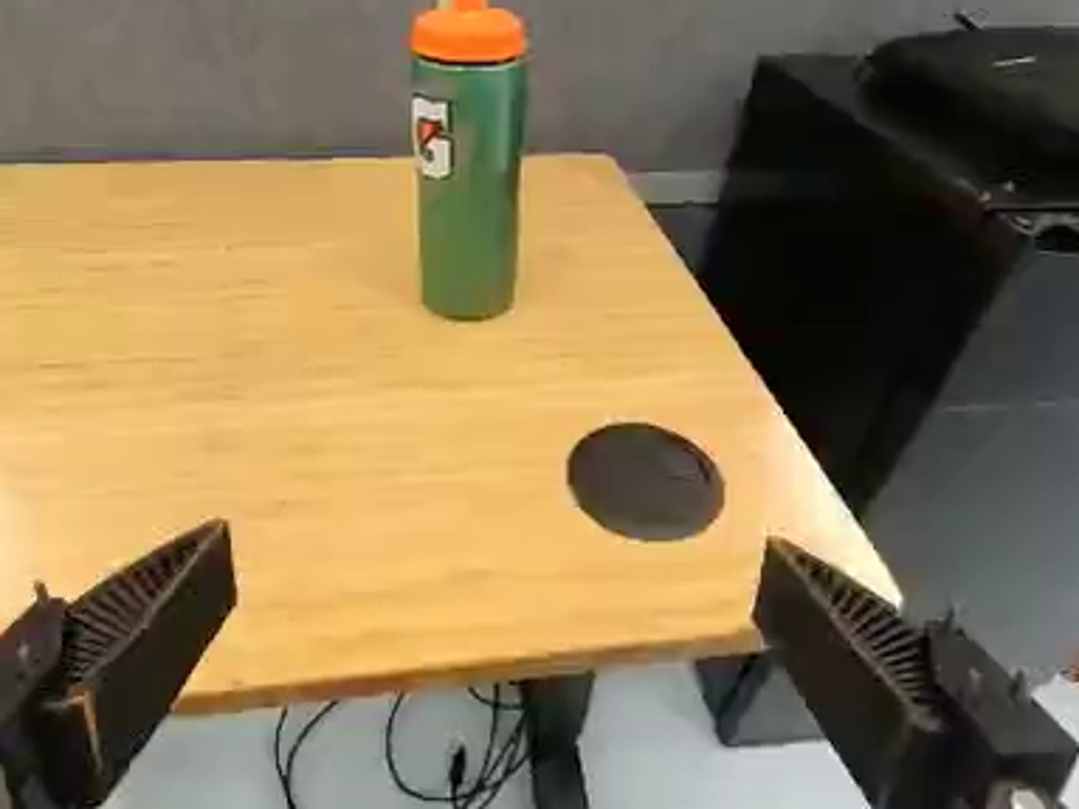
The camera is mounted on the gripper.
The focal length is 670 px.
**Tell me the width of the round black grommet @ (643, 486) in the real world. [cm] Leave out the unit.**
9.6

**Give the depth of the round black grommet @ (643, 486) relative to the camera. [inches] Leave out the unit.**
16.2

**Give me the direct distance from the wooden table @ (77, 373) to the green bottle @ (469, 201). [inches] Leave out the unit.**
11.8

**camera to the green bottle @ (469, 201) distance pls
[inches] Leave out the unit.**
18.3

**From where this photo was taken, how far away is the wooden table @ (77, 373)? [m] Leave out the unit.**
0.469

